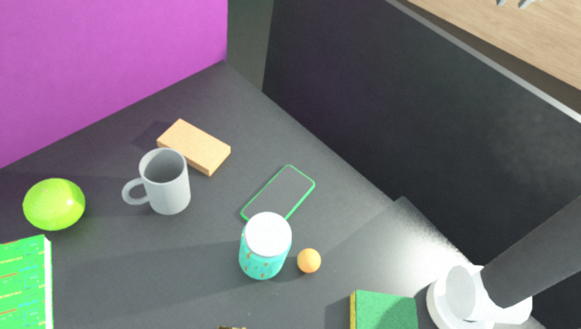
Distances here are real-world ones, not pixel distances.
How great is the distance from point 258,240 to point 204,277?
0.450 ft

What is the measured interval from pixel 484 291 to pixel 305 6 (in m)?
0.704

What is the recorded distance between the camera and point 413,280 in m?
0.643

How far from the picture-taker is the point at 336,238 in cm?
66.7

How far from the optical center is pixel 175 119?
2.502 feet

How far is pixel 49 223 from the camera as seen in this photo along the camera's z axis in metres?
0.546

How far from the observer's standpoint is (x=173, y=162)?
2.043 ft

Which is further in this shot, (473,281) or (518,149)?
(518,149)

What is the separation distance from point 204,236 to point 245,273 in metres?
0.099

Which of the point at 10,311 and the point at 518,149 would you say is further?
the point at 518,149

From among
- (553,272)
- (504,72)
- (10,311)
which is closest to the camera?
(553,272)

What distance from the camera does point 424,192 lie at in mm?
918

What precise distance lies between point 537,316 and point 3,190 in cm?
118.3

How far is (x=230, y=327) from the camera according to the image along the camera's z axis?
54.4cm

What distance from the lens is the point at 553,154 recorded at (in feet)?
2.123

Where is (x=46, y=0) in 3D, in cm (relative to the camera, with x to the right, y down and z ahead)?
(-35.2, -23.7, 51.4)

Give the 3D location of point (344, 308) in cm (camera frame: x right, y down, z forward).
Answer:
(9.1, 24.1, 59.5)
